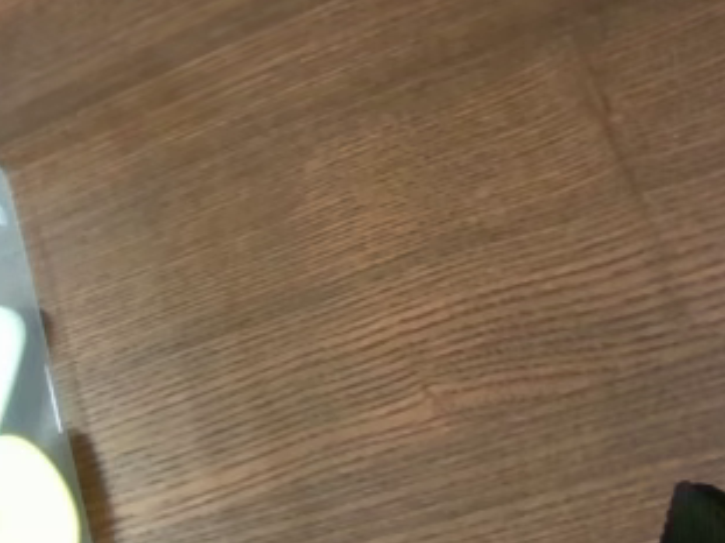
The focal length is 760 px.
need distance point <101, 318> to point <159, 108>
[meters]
0.077 m

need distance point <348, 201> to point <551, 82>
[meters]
0.073 m

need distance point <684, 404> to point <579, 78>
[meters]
0.100 m

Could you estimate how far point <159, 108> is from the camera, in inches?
10.4 in

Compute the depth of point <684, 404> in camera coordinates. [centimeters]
21.4 cm

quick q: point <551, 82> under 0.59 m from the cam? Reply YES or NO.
YES

